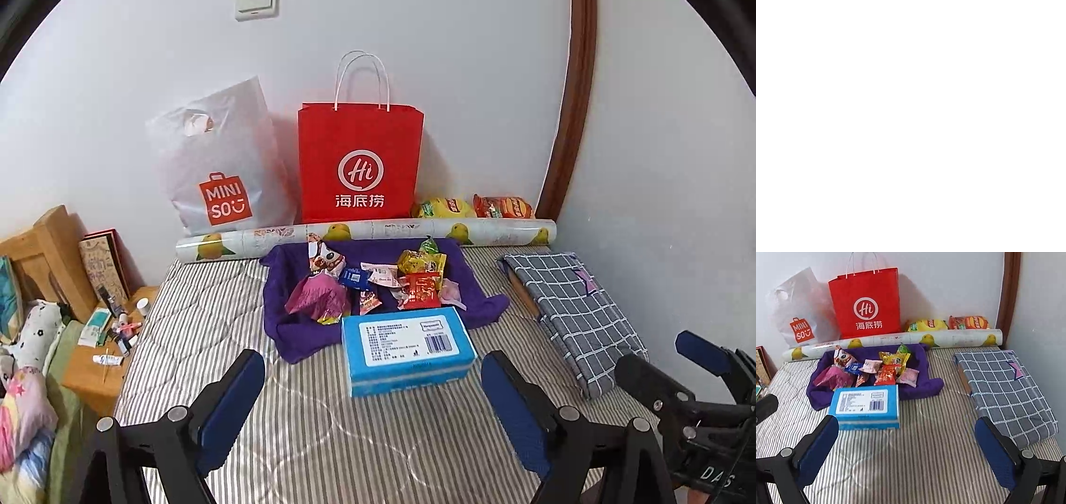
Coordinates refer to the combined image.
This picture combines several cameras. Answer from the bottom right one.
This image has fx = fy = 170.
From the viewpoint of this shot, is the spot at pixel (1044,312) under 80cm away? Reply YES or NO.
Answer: YES
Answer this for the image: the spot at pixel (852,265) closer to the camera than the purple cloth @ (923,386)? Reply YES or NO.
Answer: NO
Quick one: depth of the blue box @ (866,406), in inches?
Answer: The blue box @ (866,406) sits about 13.5in away.
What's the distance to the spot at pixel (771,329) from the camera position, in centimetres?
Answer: Maybe 61.6cm.
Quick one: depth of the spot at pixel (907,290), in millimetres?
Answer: 600mm, roughly.
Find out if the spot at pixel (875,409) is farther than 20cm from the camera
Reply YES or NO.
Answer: YES
